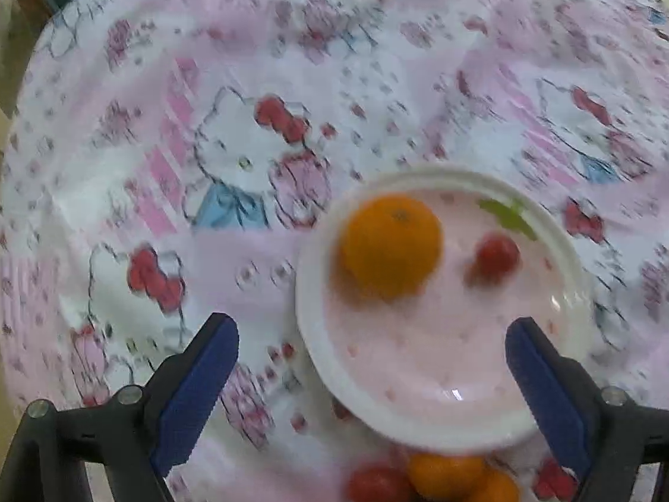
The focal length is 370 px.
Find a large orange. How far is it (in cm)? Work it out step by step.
Pixel: (393, 239)
Endpoints: (360, 287), (422, 203)
Size in the image = √((422 - 360)² + (287 - 203)²) = 104 px
Actual size ≈ 6.4 cm
Distance from the camera = focal length · actual size / size in the image = 370 · 6.4 / 104 = 22.8 cm
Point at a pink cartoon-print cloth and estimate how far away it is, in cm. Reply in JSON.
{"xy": [280, 52], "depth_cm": 31.6}
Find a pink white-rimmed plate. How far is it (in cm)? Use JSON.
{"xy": [419, 366], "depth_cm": 21.7}
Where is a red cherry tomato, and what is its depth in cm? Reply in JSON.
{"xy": [376, 487], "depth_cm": 16.3}
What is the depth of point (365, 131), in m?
0.286
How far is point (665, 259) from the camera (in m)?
0.254
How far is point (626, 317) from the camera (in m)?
0.237
